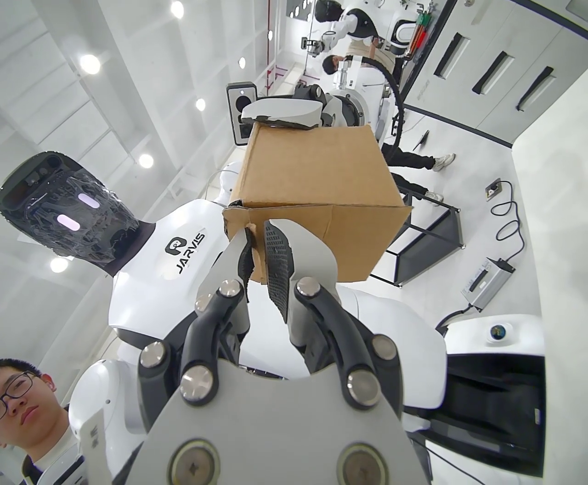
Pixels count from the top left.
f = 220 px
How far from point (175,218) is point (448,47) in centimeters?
Close to 86.8 cm.
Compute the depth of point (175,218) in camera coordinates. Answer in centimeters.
Close to 40.5 cm.
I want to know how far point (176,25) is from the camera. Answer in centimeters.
Approximately 373.5 cm.
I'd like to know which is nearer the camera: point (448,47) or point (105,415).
Point (105,415) is in front.
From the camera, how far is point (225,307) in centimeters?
Point (225,307) sits about 8.1 cm away.
